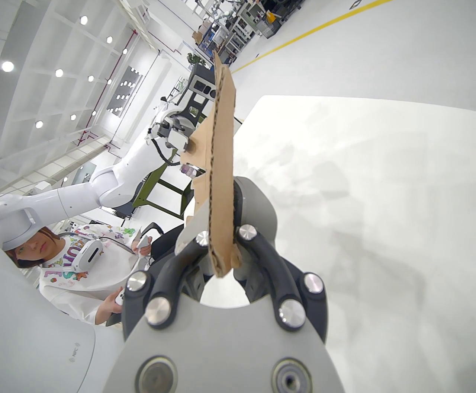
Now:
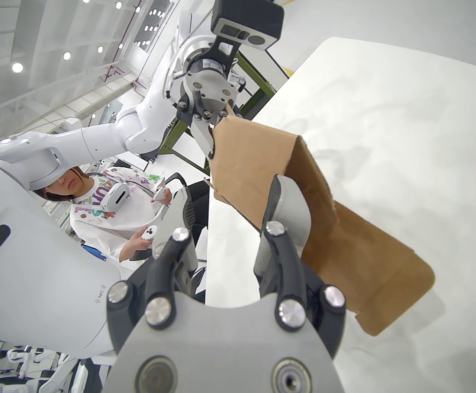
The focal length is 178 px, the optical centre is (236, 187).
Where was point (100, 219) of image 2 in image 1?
[71, 282]
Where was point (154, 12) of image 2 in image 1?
[124, 83]
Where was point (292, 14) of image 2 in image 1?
[243, 80]
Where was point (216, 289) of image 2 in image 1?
hidden
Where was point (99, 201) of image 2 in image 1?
[70, 262]
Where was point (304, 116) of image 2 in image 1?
[252, 155]
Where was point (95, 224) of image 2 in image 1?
[66, 288]
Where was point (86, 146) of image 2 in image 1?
[61, 204]
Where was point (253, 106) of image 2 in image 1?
hidden
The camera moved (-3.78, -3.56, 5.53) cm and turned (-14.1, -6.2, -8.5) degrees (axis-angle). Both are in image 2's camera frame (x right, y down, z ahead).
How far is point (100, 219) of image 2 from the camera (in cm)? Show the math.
In image 1: (71, 282)
Lens distortion: too large to triangulate
Depth ≈ 76.4 cm
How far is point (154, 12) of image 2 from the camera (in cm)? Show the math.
In image 1: (124, 83)
Lens distortion: too large to triangulate
Depth ≈ 439.4 cm
